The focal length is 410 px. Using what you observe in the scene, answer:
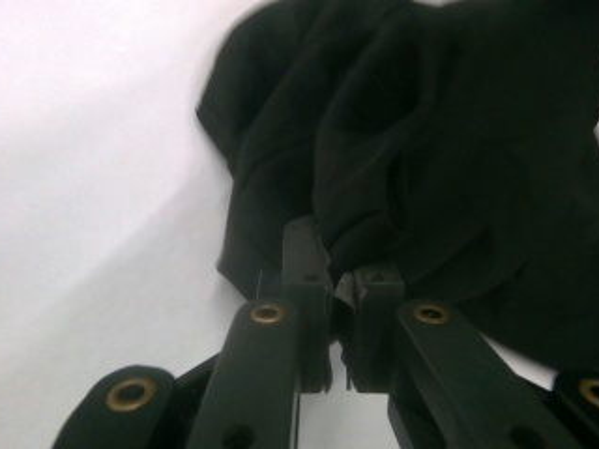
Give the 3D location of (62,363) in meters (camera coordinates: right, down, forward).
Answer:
(-0.070, 0.041, 0.116)

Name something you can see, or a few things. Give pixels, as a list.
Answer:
- black cloth (452,159)

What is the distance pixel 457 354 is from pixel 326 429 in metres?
0.084

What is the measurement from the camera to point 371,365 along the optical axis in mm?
79

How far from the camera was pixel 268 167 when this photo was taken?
0.150m

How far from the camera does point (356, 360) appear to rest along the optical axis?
0.079 m

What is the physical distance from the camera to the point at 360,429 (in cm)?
13.3

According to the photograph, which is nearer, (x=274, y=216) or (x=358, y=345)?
(x=358, y=345)

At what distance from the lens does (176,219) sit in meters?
0.153

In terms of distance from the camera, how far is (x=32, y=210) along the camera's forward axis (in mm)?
138

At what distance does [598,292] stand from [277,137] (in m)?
0.169

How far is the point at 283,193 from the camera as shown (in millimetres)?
145

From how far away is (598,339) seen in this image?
0.603ft

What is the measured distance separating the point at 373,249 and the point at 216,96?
127 mm

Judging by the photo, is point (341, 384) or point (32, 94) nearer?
point (341, 384)

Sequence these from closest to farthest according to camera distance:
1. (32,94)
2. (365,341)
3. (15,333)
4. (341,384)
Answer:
(365,341)
(15,333)
(341,384)
(32,94)

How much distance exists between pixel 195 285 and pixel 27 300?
0.052 m

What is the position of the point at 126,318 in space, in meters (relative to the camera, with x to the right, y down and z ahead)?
(-0.056, 0.030, 0.129)
